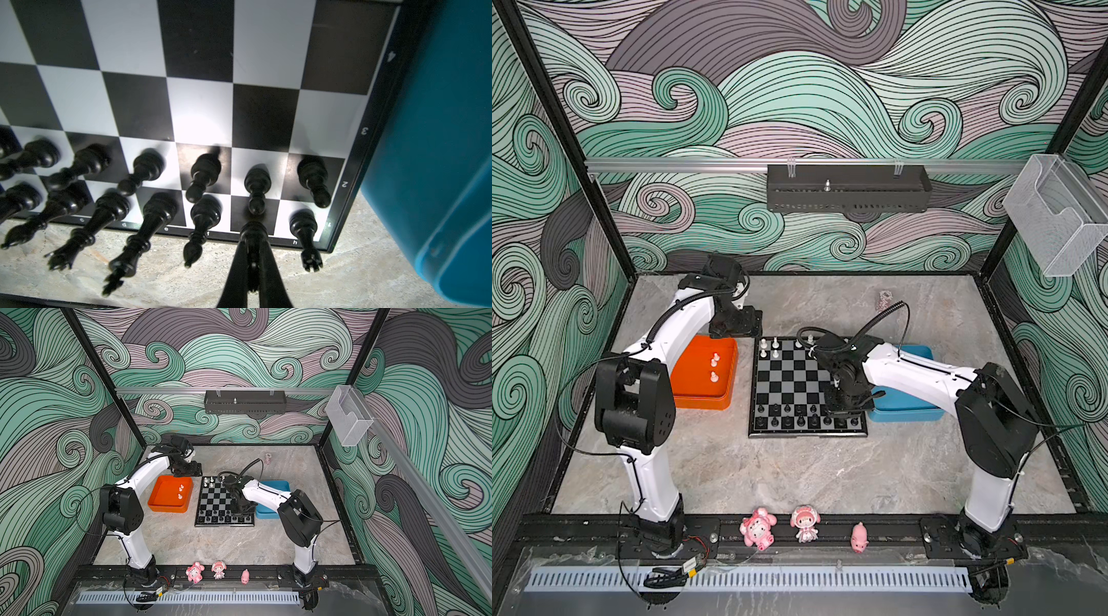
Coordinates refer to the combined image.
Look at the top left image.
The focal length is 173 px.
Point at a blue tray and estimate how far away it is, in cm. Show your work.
Location: (439, 160)
Opposite edges: (426, 33), (426, 281)
Size in the image = 281 - 33 = 248 px
Physical size ~ 10.1 cm
Depth = focal length * physical size / size in the image = 173 * 10.1 / 248 = 7.0 cm
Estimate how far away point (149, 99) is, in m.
0.09
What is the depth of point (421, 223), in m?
0.07
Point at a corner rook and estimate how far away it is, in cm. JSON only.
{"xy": [305, 229], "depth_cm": 10.7}
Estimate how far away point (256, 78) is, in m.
0.08
